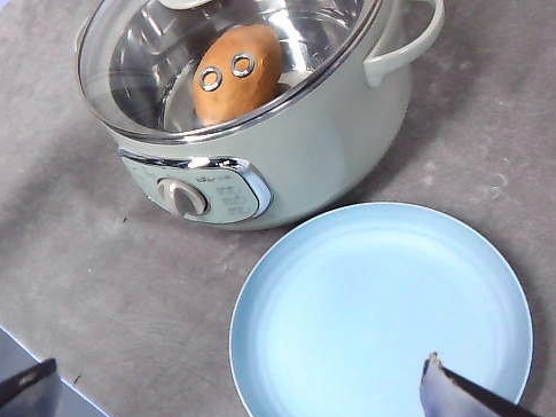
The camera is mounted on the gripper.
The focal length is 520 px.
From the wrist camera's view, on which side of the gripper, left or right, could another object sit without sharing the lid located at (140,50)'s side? Right.
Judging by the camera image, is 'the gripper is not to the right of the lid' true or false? False.
